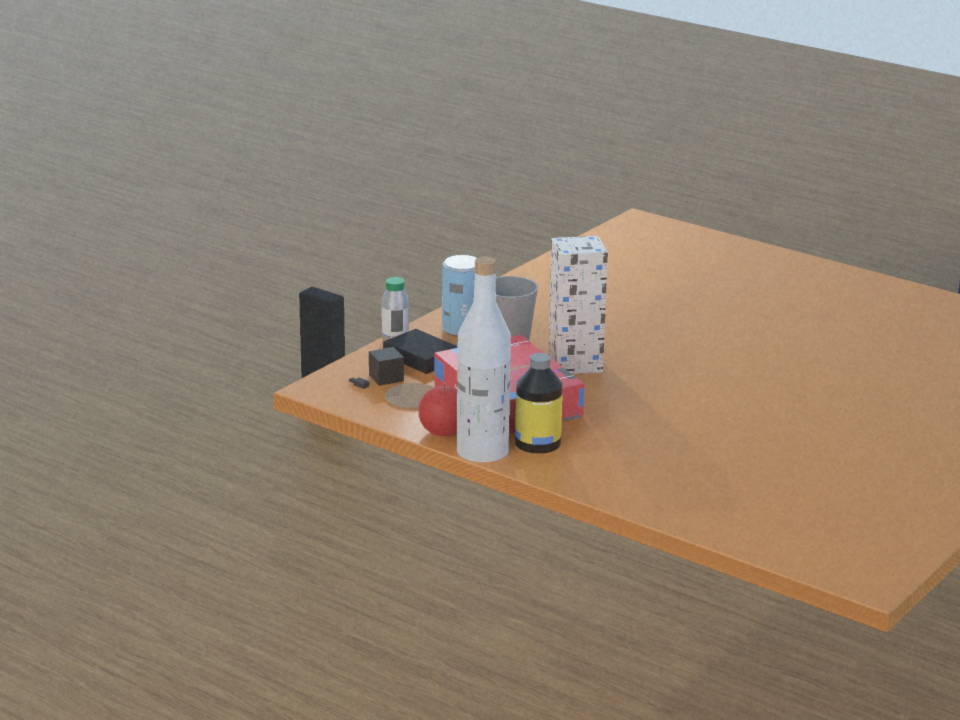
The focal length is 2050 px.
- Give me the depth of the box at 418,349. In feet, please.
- ~10.7 feet
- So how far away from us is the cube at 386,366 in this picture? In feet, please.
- ~10.5 feet
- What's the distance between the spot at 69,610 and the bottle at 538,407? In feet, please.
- ~4.8 feet
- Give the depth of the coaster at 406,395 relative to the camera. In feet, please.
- ~10.4 feet
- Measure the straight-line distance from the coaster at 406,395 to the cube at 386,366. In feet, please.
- ~0.2 feet
